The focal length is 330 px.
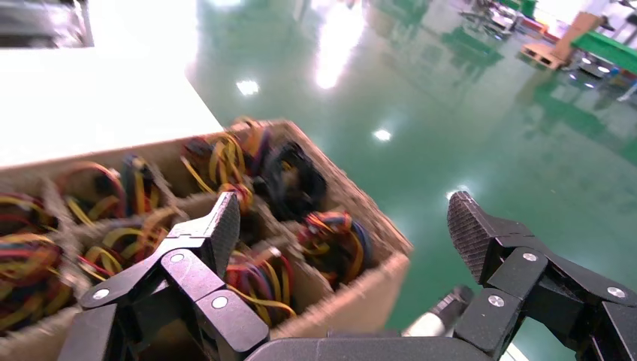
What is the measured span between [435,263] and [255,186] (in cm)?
136.6

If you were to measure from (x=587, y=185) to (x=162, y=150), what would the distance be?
8.968 ft

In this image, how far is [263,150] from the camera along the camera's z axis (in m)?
0.391

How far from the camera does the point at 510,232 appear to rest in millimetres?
112

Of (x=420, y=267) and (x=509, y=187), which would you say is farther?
(x=509, y=187)

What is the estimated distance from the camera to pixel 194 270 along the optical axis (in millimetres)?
94

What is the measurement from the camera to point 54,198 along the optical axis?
0.980ft

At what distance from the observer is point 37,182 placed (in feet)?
1.000

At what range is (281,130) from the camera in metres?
0.442

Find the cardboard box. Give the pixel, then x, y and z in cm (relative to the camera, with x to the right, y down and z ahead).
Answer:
(353, 301), at (2.9, 10.5, 29.4)

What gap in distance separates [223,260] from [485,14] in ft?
17.443

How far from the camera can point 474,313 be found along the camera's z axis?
0.248 feet

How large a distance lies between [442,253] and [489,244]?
1599mm

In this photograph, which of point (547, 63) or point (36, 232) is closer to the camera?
point (36, 232)

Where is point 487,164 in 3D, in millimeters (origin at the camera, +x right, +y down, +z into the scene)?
(1089, -129, 2134)

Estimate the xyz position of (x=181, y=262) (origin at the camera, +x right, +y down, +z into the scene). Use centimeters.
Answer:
(-4.1, 2.3, 9.7)

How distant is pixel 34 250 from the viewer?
10.12 inches

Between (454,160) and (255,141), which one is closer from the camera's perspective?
(255,141)
